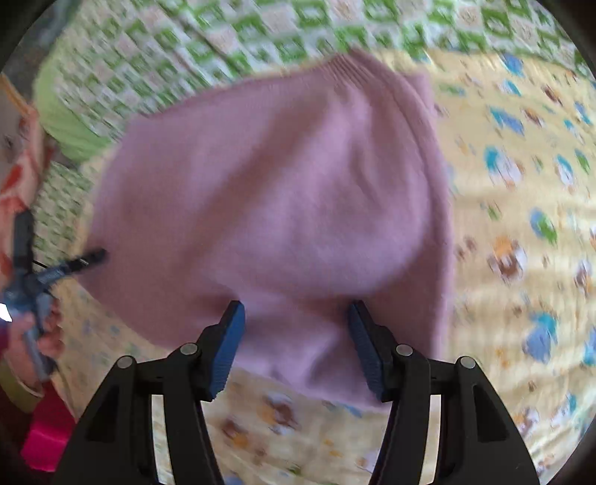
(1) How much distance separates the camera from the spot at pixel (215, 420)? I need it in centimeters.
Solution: 14.3 centimeters
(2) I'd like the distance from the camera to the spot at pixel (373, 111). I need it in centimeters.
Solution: 14.1 centimeters
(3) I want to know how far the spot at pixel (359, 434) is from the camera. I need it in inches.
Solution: 4.0 inches
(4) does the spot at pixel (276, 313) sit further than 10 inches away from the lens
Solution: no
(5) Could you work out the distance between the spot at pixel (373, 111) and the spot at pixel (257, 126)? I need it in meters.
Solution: 0.098 meters
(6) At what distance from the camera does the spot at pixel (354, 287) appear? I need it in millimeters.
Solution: 120 millimeters
